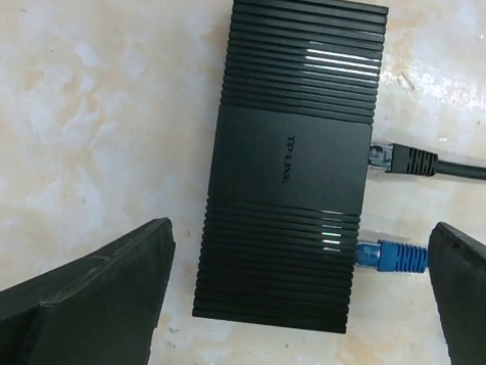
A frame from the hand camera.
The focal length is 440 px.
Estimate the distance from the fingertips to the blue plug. 66 millimetres
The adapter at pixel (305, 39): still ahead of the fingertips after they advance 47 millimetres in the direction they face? yes
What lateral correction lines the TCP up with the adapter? 4 millimetres to the right
